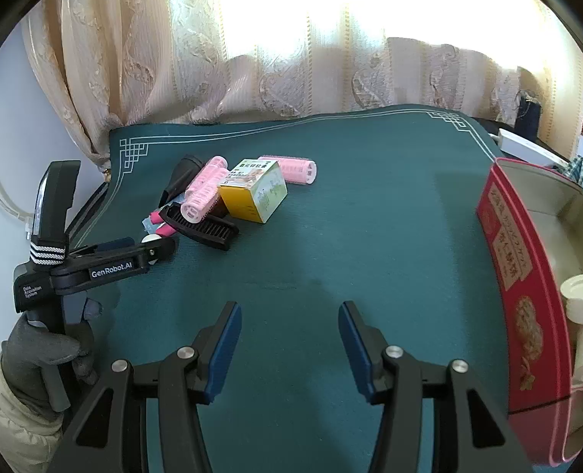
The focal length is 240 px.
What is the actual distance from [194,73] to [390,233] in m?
0.41

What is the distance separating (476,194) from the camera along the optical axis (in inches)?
7.73

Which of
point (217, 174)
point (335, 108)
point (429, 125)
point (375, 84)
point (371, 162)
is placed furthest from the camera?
point (335, 108)

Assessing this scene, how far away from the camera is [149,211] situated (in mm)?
310

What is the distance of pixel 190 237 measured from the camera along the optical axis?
0.743 ft

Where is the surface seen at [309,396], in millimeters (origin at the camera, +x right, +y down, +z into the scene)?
(11, 96, 117)

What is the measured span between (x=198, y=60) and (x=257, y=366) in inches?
17.68

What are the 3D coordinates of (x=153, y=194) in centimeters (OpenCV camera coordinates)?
(-23.3, -7.3, 34.3)

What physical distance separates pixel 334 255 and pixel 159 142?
0.47m

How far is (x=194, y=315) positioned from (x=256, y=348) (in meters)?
0.06

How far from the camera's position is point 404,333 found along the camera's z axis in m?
0.13

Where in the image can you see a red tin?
(524, 292)

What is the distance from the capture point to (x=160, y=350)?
0.15 meters

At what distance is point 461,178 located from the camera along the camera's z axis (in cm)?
21.8

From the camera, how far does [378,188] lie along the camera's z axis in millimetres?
232

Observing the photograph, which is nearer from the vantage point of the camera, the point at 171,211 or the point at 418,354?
the point at 418,354

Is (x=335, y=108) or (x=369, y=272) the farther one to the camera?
(x=335, y=108)

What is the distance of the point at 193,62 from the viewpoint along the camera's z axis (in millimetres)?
298
